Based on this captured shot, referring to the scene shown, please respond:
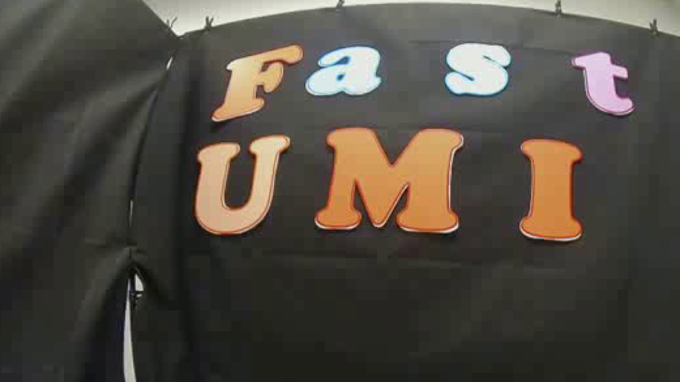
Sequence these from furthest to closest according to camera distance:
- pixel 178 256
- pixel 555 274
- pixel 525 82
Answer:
pixel 178 256 > pixel 525 82 > pixel 555 274

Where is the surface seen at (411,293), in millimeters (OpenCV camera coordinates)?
(192, 319, 1094)

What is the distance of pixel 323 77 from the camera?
1407 mm

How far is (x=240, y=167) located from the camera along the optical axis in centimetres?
140.7

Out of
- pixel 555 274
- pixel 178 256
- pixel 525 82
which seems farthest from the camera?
pixel 178 256

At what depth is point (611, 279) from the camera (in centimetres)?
91.6

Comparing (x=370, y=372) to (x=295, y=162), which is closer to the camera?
(x=370, y=372)

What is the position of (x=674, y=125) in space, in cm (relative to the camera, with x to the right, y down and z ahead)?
(97.4, -31.2, 99.4)

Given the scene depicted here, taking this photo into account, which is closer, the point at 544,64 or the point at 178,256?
the point at 544,64

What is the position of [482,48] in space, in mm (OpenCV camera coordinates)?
(415, -564, 1272)

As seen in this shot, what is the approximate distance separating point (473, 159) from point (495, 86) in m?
0.296

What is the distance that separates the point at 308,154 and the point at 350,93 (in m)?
0.263

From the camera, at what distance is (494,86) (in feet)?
3.969

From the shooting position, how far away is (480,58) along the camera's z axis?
1.260m

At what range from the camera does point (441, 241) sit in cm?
110.8

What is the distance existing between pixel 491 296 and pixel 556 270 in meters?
0.195

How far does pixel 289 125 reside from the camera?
4.552 ft

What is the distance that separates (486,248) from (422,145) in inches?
15.42

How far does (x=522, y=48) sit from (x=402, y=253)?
0.864 m

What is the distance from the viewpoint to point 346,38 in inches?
57.05

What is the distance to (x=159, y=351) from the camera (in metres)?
1.426

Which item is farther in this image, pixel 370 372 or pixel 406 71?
pixel 406 71

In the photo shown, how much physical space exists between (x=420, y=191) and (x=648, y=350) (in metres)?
0.818
